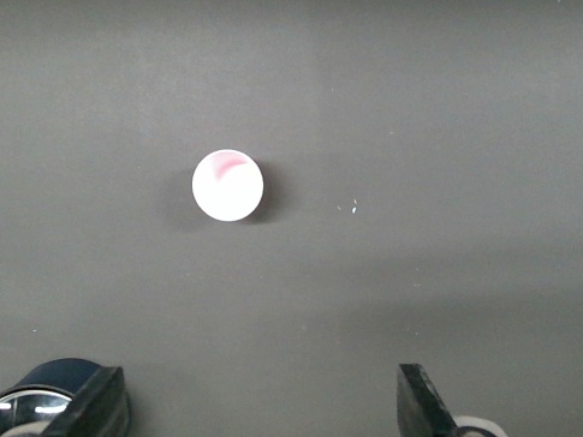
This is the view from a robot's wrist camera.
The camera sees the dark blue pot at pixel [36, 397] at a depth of 0.55 m.
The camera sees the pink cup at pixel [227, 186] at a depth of 0.52 m.
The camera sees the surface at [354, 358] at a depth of 0.62 m.
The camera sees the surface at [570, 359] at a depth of 0.62 m.
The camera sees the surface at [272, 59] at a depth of 0.56 m.
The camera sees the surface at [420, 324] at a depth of 0.61 m.
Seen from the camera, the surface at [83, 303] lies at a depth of 0.60 m.
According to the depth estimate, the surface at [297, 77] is 0.56 m from the camera.
